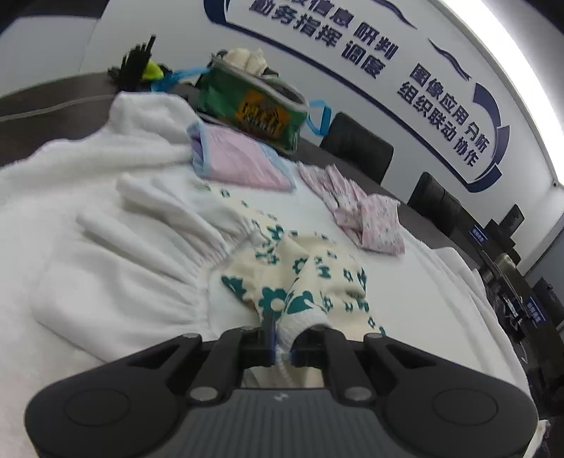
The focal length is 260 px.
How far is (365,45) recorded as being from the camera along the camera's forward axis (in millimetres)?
1775

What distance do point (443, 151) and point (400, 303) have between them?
291.8 centimetres

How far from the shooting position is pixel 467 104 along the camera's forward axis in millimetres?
2011

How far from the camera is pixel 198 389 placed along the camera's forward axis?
61 millimetres

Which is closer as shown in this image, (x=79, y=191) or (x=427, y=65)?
(x=79, y=191)

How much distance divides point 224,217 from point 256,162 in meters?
0.168

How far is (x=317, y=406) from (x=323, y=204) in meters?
0.447

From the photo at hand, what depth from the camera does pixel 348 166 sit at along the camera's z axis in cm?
95.5

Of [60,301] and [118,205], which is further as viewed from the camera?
[118,205]

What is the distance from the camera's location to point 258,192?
379mm

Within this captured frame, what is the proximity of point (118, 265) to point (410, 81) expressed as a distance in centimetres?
286.8

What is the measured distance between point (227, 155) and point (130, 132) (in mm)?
144

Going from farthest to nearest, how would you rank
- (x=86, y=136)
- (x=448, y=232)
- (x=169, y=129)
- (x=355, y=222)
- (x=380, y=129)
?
(x=380, y=129) > (x=448, y=232) > (x=355, y=222) > (x=169, y=129) > (x=86, y=136)

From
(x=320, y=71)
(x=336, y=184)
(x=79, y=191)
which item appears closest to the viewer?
(x=79, y=191)

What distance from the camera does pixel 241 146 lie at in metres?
0.382

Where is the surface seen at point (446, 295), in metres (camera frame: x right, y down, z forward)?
(0.366, 0.089, 0.496)

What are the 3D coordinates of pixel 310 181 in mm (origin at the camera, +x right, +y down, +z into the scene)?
(57, -148, 509)

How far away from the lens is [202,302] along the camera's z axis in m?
0.191

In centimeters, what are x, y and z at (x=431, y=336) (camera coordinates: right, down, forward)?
(23.0, 12.4, 34.1)

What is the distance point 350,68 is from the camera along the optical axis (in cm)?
194.5

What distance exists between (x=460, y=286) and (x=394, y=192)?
2.427 metres

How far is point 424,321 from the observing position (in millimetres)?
360

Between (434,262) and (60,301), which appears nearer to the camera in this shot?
(60,301)
